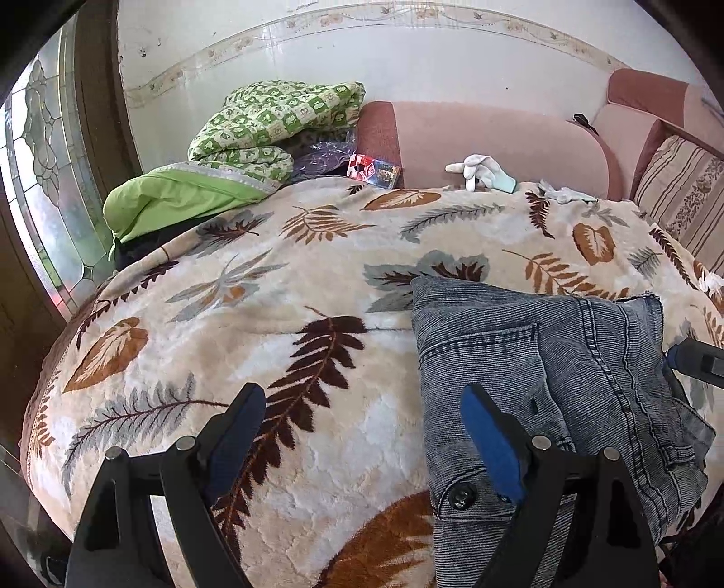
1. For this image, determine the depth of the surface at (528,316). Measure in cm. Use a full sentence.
From the lens, the surface at (528,316) is about 16.1 cm away.
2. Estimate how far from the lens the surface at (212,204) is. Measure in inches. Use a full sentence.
The range from the camera to the surface at (212,204) is 17.7 in.
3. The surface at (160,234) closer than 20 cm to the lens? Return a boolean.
false
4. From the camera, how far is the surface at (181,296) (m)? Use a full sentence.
The surface at (181,296) lies at roughly 0.320 m from the camera.
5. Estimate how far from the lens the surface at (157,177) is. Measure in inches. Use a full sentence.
Relative to the camera, the surface at (157,177) sits at a depth of 15.1 in.
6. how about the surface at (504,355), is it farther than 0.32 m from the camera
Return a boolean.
false
